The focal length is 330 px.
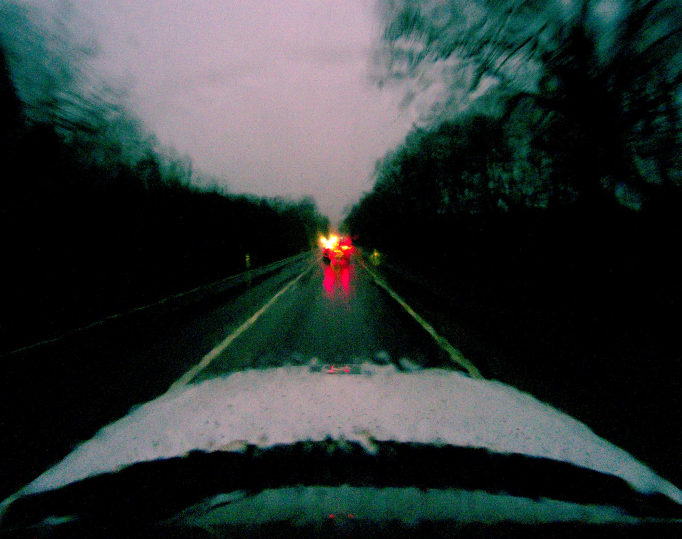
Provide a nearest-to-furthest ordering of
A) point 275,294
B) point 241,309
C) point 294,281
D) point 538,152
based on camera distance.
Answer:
point 241,309, point 275,294, point 294,281, point 538,152

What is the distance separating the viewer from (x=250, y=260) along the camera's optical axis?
69.5ft

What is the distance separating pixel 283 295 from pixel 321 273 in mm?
12837

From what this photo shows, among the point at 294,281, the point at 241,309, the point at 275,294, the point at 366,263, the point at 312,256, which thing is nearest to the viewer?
the point at 241,309

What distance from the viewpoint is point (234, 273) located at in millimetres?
18125

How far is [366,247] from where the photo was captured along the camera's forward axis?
21178 millimetres

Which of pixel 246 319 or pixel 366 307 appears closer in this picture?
pixel 246 319

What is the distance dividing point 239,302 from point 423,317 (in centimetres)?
467

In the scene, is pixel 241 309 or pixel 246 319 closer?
pixel 246 319

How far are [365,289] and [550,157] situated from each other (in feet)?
43.8

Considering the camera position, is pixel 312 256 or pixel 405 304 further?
pixel 312 256

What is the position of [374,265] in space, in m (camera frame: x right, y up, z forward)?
(2.05, 0.26, 21.16)

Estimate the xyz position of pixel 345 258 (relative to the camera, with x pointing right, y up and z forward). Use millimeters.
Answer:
(274, 750, 22864)

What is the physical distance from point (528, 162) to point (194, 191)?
83.2 ft

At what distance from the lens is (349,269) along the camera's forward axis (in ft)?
75.4

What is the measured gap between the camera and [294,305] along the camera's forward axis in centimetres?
805

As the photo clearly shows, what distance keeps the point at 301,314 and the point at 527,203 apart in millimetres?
14892

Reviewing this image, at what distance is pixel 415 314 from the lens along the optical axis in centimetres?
699

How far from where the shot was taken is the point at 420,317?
6657 mm

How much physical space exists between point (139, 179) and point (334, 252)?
16282mm

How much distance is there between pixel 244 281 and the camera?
20986 mm

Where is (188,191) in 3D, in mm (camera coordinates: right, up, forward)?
(-13306, 6700, 28173)

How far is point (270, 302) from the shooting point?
8.60m
